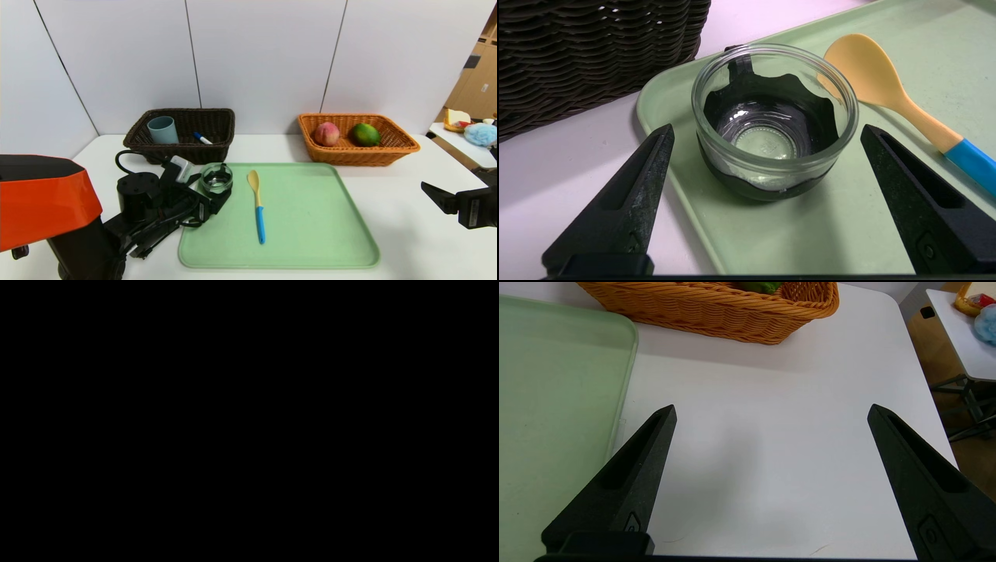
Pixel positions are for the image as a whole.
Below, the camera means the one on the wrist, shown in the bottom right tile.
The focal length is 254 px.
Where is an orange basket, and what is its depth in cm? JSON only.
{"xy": [716, 313], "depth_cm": 27.8}
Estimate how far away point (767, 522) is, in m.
0.24
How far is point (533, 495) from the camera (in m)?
0.21
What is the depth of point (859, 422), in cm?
31.7
